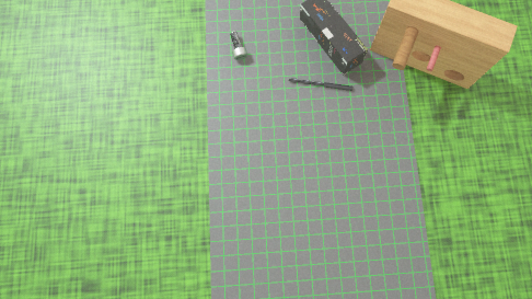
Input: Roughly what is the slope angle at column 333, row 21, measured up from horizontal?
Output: Around 0 deg.
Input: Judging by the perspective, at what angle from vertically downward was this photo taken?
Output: Around 12 deg.
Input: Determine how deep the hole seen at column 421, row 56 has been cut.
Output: Around 0.7 centimeters.
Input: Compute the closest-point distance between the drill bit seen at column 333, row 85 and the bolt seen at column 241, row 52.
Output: Around 5.0 centimeters.
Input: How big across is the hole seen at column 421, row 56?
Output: Around 2.0 centimeters.
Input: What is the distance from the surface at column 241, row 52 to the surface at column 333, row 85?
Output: Around 10.1 centimeters.
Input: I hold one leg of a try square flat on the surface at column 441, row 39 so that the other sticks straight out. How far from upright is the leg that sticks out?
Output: Around 90 deg.
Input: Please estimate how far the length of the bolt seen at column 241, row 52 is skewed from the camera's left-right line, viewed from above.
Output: Around 73 deg.
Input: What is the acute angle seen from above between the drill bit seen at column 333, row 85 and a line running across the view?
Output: Around 9 deg.
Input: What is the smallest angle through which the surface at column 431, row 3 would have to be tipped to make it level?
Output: Around 0 deg.
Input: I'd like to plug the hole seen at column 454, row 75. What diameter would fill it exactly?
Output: Around 2.1 centimeters.
